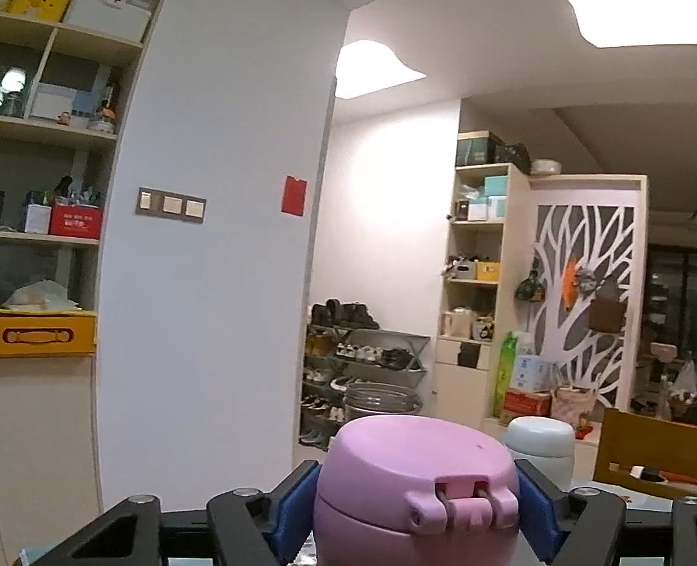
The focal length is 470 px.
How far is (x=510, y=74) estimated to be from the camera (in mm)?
2887

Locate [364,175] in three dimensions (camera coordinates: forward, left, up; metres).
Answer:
(3.846, -0.115, 0.883)

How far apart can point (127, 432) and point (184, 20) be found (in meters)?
1.556

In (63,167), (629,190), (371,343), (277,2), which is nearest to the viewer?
(63,167)

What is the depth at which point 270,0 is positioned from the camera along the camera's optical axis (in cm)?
185.8

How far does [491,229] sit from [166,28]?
2.412 m

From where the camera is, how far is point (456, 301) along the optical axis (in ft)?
10.825

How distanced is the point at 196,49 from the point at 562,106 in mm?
2681

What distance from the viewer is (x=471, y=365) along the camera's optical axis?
9.839 ft

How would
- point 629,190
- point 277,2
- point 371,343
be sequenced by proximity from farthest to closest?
point 371,343, point 629,190, point 277,2

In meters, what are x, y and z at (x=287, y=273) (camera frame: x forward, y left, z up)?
(2.056, 0.263, 0.045)

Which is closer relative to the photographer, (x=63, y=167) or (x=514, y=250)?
(x=63, y=167)

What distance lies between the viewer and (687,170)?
151.45 inches

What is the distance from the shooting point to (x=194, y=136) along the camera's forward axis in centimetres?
169.8

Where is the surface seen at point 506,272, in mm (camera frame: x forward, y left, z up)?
(2980, -1013, 81)

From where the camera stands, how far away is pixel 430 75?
3.115 m

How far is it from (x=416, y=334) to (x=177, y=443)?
1.996 meters

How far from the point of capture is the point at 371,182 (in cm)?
378.1

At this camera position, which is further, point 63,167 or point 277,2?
point 277,2

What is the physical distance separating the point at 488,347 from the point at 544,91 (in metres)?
1.880

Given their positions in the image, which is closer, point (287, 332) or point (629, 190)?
point (287, 332)

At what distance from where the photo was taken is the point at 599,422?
2662 millimetres

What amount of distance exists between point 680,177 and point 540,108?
6.981 feet
